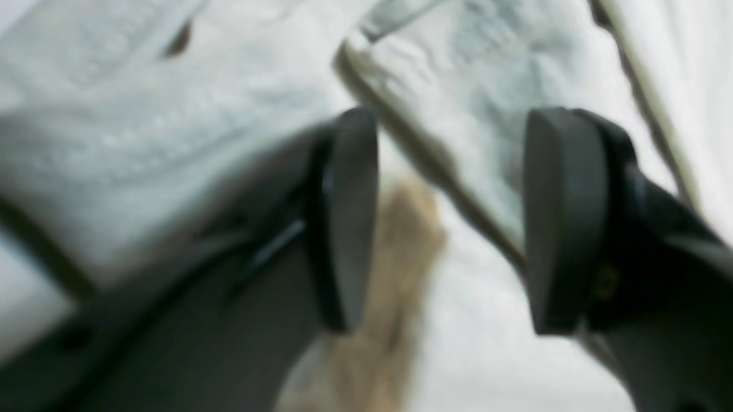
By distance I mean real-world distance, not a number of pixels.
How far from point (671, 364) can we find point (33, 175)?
4.29 inches

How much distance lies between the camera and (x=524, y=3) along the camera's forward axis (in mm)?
142

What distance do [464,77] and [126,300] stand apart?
0.100 m

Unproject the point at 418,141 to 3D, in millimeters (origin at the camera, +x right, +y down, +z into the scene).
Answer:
(14, -17, 140)

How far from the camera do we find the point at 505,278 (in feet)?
0.507

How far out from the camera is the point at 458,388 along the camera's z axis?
15.1cm

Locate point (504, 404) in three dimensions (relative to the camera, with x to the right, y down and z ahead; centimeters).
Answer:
(4.2, 6.0, 16.0)

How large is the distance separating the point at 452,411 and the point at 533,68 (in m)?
0.100

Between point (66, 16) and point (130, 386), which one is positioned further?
point (66, 16)

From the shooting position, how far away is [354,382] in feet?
0.448

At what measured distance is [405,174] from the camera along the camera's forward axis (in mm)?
141

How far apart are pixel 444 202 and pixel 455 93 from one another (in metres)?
0.030

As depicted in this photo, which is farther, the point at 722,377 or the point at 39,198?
the point at 39,198

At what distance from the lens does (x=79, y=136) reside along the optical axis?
0.334 feet

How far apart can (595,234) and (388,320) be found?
0.233 ft

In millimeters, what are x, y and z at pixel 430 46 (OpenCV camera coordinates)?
(17, -42, 136)

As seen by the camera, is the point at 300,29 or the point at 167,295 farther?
the point at 300,29

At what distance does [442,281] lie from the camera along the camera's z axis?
146mm

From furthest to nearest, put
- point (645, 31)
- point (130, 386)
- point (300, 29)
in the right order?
point (645, 31), point (300, 29), point (130, 386)

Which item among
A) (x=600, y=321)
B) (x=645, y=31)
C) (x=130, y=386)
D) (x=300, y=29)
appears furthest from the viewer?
(x=645, y=31)

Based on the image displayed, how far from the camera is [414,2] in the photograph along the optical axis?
13.5cm

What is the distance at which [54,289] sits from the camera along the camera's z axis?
11.0 cm

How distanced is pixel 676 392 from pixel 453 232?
0.269 feet
